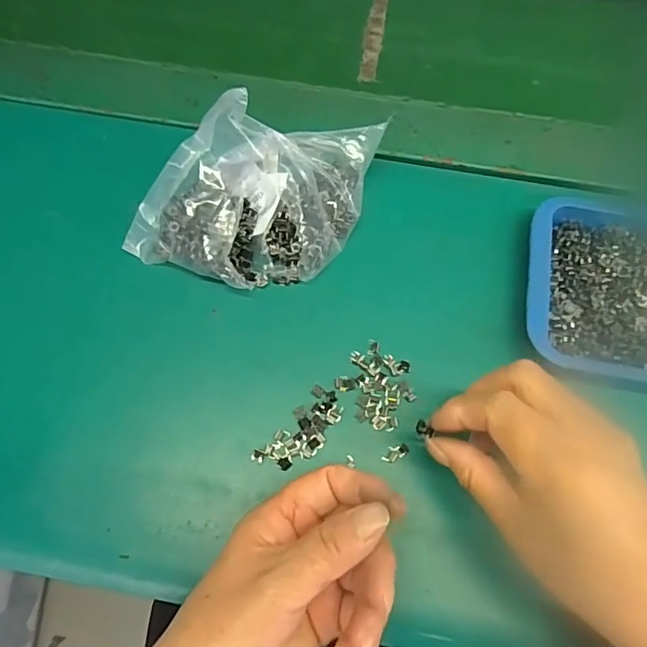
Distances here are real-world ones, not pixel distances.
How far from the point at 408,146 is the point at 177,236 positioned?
17.7 cm

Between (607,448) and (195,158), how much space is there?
0.272 meters

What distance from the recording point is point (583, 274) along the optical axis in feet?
1.056

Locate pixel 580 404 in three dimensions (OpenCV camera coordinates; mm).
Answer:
(116, 36, 229)

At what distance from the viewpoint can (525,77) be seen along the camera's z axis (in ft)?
1.314

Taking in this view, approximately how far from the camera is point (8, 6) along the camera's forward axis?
424mm

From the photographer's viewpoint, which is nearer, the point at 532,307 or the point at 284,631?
the point at 284,631

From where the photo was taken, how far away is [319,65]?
0.411m

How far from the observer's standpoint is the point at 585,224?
34.1 cm

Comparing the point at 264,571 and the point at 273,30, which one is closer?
the point at 264,571

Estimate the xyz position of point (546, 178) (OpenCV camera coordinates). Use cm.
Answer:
(15.8, -10.3, 36.1)

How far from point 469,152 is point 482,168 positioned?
0.016 meters

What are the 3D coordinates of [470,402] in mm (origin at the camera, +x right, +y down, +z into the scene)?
(70, 37, 241)

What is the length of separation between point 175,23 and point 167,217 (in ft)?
0.724

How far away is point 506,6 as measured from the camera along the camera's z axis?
0.421 metres

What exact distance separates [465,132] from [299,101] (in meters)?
0.123

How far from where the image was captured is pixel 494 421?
0.225 metres

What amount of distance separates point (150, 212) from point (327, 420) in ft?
0.570

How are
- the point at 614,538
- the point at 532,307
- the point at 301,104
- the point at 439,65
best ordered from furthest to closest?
1. the point at 439,65
2. the point at 301,104
3. the point at 532,307
4. the point at 614,538

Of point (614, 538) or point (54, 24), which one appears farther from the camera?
point (54, 24)

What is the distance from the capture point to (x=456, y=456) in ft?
0.810

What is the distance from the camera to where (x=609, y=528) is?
197 millimetres

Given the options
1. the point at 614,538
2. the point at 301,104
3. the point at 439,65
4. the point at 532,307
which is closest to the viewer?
the point at 614,538
